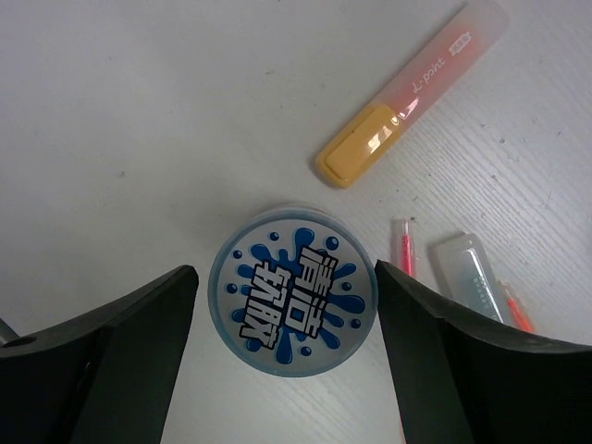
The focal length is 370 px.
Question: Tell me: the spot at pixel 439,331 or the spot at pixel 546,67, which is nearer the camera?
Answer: spot at pixel 439,331

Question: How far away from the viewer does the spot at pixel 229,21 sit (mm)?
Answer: 191

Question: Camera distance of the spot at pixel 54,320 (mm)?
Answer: 212

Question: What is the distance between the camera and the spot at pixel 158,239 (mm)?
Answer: 204

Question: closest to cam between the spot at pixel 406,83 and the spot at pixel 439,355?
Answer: spot at pixel 439,355

